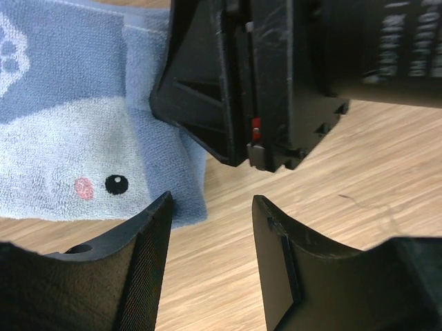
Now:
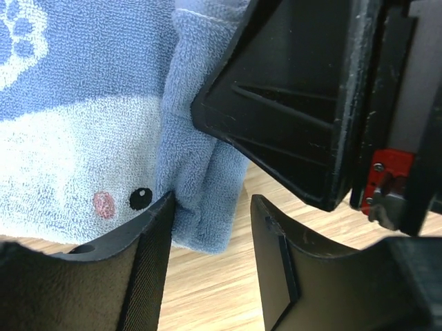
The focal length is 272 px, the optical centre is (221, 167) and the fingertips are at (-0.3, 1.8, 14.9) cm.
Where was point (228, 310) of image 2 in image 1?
[203, 274]
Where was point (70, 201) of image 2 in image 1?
[55, 186]
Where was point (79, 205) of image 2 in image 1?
[62, 190]
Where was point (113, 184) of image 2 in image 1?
[91, 170]
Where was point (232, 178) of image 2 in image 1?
[197, 157]
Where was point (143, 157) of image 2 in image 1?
[115, 147]
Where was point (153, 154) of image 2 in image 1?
[125, 144]
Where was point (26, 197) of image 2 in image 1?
[24, 186]
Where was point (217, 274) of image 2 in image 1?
[192, 243]
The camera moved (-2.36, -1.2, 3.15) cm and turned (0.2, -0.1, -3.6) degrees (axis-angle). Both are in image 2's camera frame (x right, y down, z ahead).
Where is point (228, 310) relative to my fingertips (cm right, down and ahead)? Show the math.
Match in image 1: (203, 274)
Lens distortion: small
Without the rotation = (203, 274) rotated by (-0.2, 0.1, 3.6) degrees = (197, 274)
Shift in y = 274 - 310 = -36 px
Pixels from centre = 274 - 167 = 107 px
Depth = (focal length × move down - pixels from centre × move ahead) / shift = (272 × (-1.2) - 107 × 3.15) / (-36) = (-326.4 - 337.05) / (-36) = -663.45 / (-36) = 18.4 cm
Right of the camera = (x - centre x) × depth / focal length = (228 - 221) × 18.4 / 272 = 0.5 cm
Down from the camera = (y - centre y) × depth / focal length = (310 - 167) × 18.4 / 272 = 9.7 cm
From the fingertips = (right, down, depth) - fingertips = (0.5, 9.7, 18.4) - (-0.3, 1.8, 14.9) = (0.8, 7.9, 3.5) cm
Would closing now pinch that exact spot? no
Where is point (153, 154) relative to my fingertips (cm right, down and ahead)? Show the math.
Match in image 1: (125, 144)
Lens distortion: small
Without the rotation = (125, 144) rotated by (-0.2, 0.1, 3.6) degrees = (127, 139)
Shift in x = 127 - 153 = -26 px
Pixels from centre = 127 - 221 = -94 px
Depth = (focal length × move right - pixels from centre × move ahead) / shift = (272 × (-2.36) - (-94) × 3.15) / (-26) = (-641.92 - (-296.1)) / (-26) = -345.82 / (-26) = 13.3 cm
Right of the camera = (x - centre x) × depth / focal length = (153 - 221) × 13.3 / 272 = -3.3 cm
Down from the camera = (y - centre y) × depth / focal length = (154 - 167) × 13.3 / 272 = -0.6 cm
From the fingertips = (right, down, depth) - fingertips = (-3.3, -0.6, 13.3) - (-0.3, 1.8, 14.9) = (-3.0, -2.4, -1.6) cm
Would closing now pinch that exact spot? no
